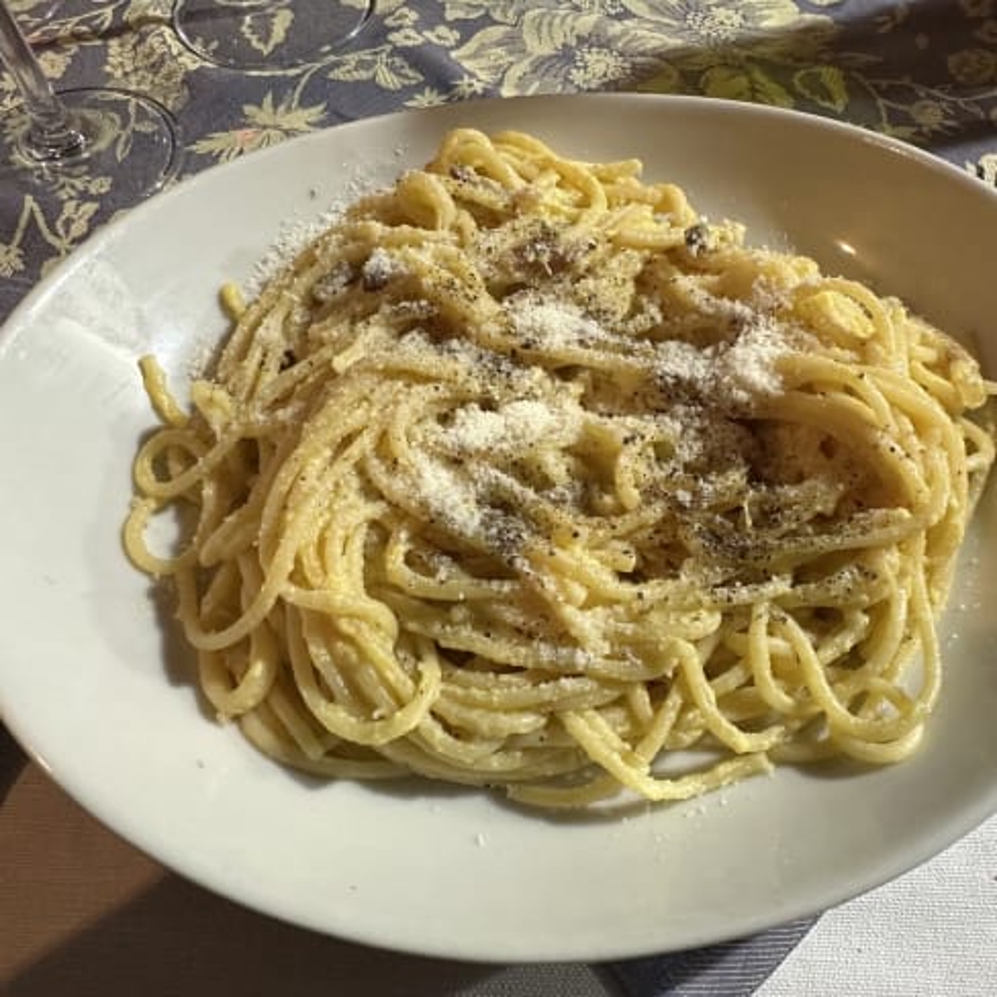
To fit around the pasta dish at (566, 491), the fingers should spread 200 mm.
